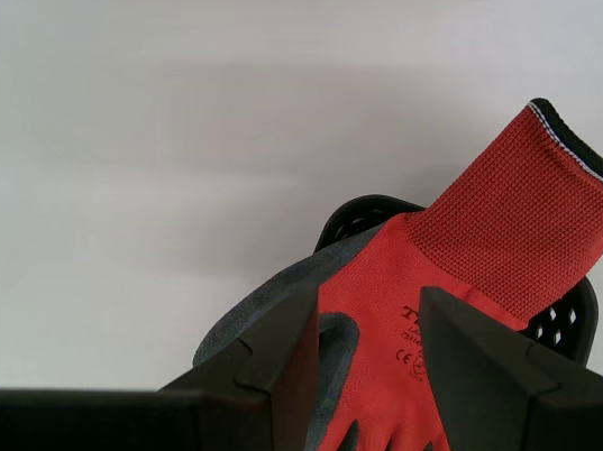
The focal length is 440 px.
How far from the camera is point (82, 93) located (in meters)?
0.320

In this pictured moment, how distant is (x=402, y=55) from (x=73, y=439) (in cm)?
29.5

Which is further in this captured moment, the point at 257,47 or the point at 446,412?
the point at 257,47

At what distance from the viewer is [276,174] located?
288mm

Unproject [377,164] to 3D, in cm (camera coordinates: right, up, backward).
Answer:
(5.0, 4.0, -27.8)

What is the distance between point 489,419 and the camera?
0.067 metres

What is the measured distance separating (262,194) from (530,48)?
0.658 ft

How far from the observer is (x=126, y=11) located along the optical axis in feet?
1.064

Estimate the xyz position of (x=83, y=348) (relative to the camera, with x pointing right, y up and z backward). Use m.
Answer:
(-0.143, -0.081, -0.294)

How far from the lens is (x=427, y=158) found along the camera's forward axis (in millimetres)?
273

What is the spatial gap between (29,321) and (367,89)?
0.275m

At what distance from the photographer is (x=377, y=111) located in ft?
0.929

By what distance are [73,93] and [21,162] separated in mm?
61

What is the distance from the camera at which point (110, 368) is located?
0.949ft

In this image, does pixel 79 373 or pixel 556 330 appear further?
pixel 79 373

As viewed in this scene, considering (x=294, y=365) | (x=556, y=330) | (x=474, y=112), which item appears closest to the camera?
(x=294, y=365)

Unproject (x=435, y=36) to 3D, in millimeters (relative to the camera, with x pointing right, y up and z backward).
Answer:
(90, 127, -284)

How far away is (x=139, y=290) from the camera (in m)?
0.293

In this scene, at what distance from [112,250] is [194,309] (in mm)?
70

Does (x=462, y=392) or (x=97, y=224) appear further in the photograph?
(x=97, y=224)

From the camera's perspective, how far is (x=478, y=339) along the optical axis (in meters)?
0.072

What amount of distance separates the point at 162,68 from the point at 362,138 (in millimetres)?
151

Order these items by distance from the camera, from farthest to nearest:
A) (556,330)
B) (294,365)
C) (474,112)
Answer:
(474,112)
(556,330)
(294,365)
